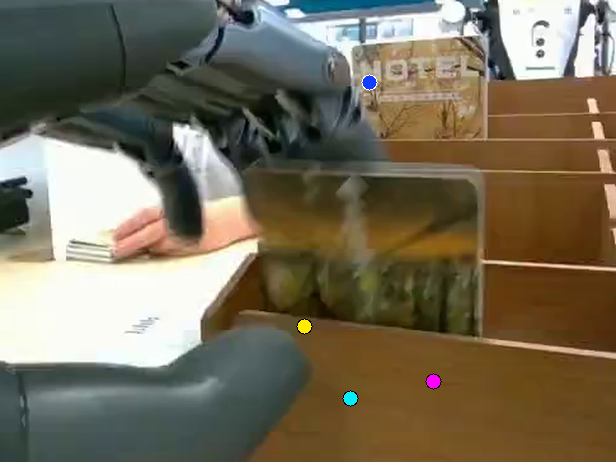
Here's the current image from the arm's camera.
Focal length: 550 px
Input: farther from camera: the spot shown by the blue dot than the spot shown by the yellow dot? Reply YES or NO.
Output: YES
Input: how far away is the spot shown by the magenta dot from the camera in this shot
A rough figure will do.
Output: 12 cm
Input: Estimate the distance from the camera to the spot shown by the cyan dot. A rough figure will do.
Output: 13 cm
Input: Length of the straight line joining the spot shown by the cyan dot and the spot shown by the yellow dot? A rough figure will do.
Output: 2 cm
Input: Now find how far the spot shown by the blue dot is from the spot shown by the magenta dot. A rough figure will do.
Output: 13 cm
